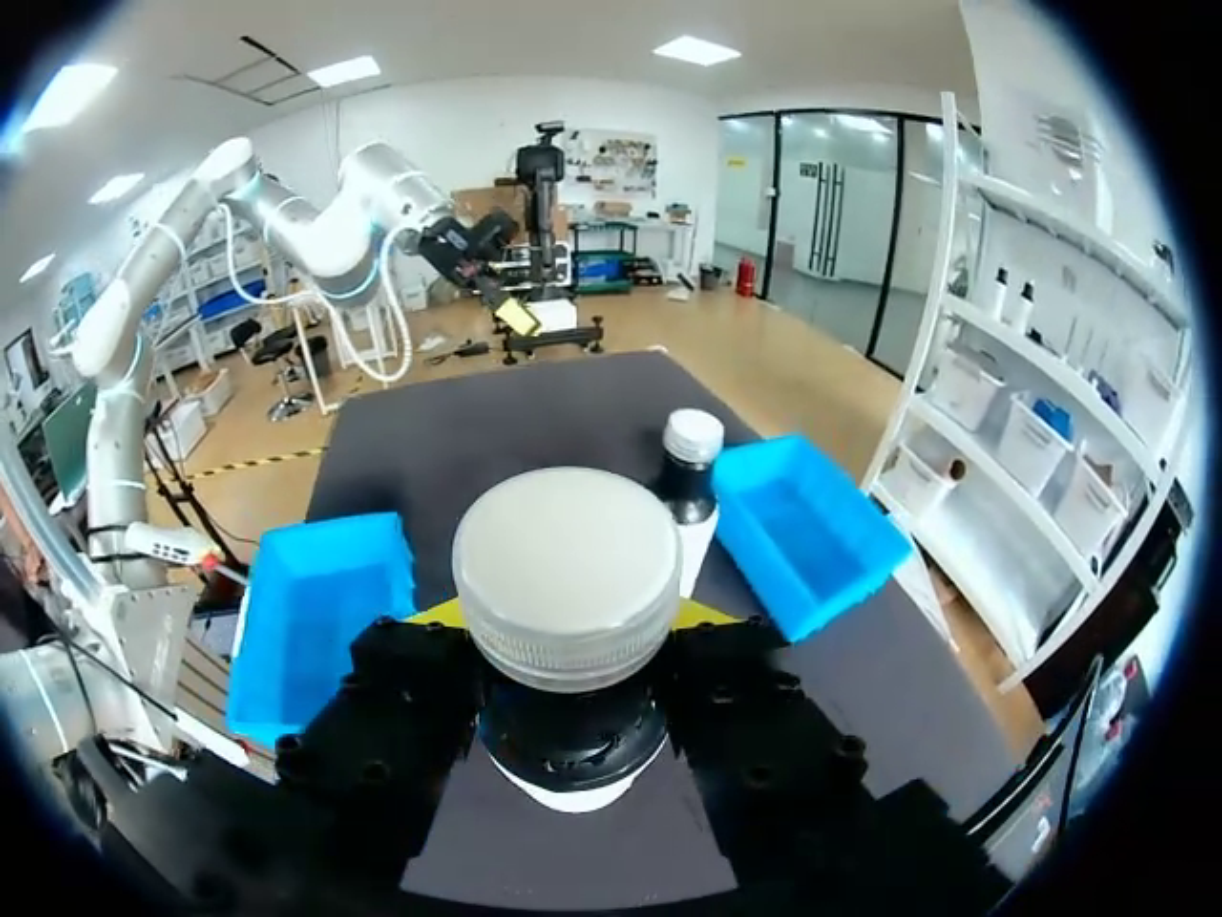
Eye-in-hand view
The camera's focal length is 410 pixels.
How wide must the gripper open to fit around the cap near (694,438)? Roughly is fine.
0.04 meters
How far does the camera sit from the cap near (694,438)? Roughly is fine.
0.26 meters
